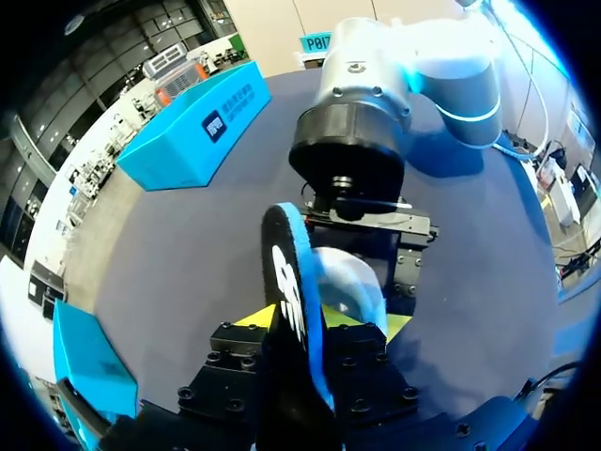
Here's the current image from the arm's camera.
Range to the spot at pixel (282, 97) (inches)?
Somewhere near 19.3 in.
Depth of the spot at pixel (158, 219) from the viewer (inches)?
About 13.9 in from the camera.
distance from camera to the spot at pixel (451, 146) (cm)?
The depth is 24.9 cm.
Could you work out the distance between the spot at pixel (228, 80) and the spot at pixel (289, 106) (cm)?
I get 17.2 cm.
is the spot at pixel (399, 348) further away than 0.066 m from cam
yes
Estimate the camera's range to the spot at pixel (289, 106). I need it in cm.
It's about 43.6 cm away.
